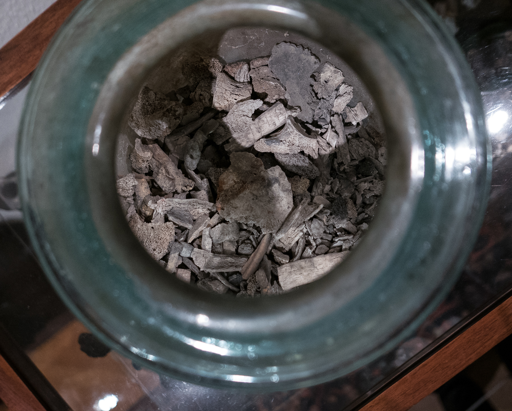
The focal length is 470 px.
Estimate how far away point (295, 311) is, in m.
0.175
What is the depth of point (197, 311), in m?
0.179
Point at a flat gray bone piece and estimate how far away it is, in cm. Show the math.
Location: (254, 193)
Edge pixels: (227, 169), (284, 219)
Span in pixels = sqrt((284 - 227)^2 + (219 - 169)^2) = 76 px
Real span ≈ 4.0 cm
Distance from the camera = focal length * real span / span in pixels = 470 * 4.0 / 76 = 24.7 cm
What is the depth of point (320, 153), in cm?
25.5
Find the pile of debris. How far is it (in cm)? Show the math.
Location: (252, 173)
Edge pixels: (127, 216), (375, 132)
Span in pixels = sqrt((375 - 127)^2 + (216 - 132)^2) = 262 px
Real span ≈ 14.1 cm
Distance from the camera = focal length * real span / span in pixels = 470 * 14.1 / 262 = 25.3 cm
